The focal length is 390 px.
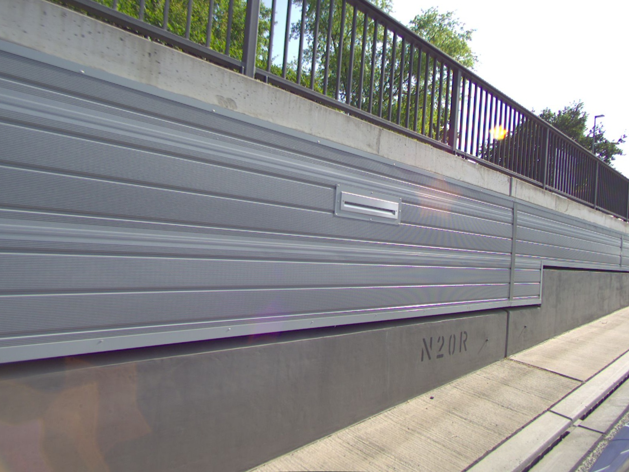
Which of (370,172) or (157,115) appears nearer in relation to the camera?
(157,115)

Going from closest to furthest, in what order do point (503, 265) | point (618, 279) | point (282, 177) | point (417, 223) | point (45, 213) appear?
point (45, 213) → point (282, 177) → point (417, 223) → point (503, 265) → point (618, 279)

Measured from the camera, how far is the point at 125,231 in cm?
191

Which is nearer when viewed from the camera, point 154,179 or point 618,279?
point 154,179

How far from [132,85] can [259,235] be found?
3.31ft

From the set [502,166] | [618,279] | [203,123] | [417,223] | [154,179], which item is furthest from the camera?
[618,279]

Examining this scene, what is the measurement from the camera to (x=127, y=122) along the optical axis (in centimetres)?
190

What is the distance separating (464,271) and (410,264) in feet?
2.94

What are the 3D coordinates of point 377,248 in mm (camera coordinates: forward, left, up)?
(3052, -494, -94)

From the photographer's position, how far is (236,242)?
230 cm

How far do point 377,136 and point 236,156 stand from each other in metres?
1.29

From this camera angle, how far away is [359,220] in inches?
115

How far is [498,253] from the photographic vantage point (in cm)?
431

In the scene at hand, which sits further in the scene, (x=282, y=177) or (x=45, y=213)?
(x=282, y=177)

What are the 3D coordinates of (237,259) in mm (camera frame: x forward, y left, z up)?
(2292, 449, -134)

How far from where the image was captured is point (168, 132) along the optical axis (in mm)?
2032

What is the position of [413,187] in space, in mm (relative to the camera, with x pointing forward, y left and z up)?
(3357, -864, 405)

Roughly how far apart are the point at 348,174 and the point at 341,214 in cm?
29

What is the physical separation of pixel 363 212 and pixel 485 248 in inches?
75.3

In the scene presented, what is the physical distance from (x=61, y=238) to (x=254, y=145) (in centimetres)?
110

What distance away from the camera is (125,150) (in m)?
1.89

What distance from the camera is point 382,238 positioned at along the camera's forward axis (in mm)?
3108

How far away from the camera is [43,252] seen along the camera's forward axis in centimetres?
172
